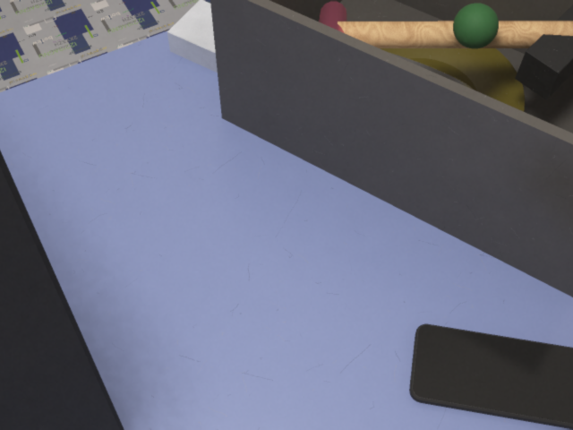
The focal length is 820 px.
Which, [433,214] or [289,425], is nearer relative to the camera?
[289,425]

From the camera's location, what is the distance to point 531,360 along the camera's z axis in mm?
670

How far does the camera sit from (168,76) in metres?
0.869

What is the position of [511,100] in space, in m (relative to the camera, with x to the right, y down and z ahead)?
(0.225, -0.114, 0.825)

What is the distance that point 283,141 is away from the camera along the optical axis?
800 mm

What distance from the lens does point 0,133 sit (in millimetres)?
823

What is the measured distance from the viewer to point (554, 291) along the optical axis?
717mm

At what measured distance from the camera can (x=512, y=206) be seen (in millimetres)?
675

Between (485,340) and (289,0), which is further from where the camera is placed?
(289,0)

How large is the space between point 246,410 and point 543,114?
427 millimetres

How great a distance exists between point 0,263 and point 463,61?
0.596m

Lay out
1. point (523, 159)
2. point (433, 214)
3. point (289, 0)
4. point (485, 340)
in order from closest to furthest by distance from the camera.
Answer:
point (523, 159), point (485, 340), point (433, 214), point (289, 0)

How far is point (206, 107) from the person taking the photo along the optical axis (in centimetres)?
84.4

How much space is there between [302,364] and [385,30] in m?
0.316

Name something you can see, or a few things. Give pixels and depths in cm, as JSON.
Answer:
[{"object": "hammer", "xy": [502, 38], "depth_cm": 75.6}, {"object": "ball", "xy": [475, 25], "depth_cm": 71.8}, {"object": "block", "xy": [556, 55], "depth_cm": 74.1}, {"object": "phone", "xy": [502, 376], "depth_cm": 66.2}]

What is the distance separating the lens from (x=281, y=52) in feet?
2.315

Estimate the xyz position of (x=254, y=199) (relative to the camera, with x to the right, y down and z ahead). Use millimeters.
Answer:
(-30, -15, 775)

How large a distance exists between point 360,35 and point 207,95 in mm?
180
